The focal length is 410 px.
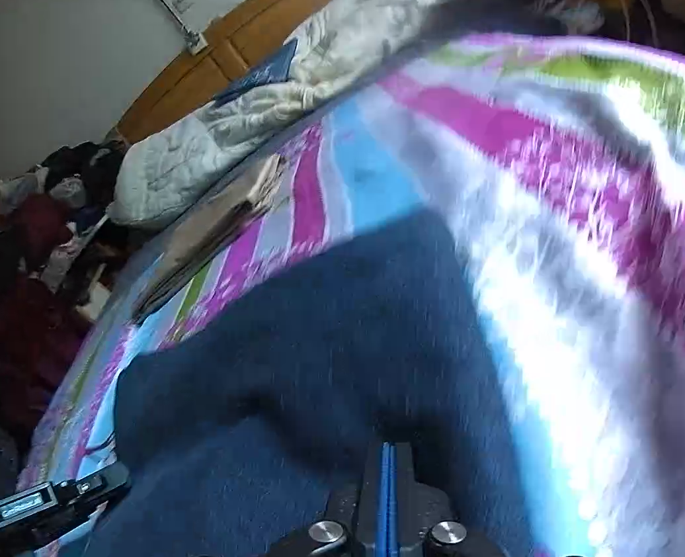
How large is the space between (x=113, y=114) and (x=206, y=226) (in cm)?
162.3

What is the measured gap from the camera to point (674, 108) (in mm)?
168

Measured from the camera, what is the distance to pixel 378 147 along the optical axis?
0.409m

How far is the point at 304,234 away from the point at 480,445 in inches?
10.52

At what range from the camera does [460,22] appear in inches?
37.71

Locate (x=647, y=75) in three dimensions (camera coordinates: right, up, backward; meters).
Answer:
(0.207, 0.160, -0.206)

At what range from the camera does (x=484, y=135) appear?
281 millimetres

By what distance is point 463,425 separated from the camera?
122mm

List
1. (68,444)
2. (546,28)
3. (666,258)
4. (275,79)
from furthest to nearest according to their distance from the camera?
(275,79) → (546,28) → (68,444) → (666,258)

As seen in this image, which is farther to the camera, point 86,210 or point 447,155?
point 86,210

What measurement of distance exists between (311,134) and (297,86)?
46.9 centimetres

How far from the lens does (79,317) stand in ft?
4.308

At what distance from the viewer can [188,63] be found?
60.99 inches

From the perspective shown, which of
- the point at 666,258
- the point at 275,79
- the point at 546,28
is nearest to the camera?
the point at 666,258

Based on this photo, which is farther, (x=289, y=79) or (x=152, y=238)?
(x=152, y=238)

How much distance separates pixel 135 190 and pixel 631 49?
1.501 meters

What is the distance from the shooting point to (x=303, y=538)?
7.0cm

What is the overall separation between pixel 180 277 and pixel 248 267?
20.3cm

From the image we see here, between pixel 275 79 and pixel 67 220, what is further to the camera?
pixel 67 220

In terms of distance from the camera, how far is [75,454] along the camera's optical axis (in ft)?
1.372

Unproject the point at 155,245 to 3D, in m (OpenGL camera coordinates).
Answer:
(-0.566, 0.116, -1.146)

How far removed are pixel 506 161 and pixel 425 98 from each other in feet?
0.892

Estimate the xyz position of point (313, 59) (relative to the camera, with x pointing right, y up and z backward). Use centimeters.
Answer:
(-10.8, 68.8, -114.8)
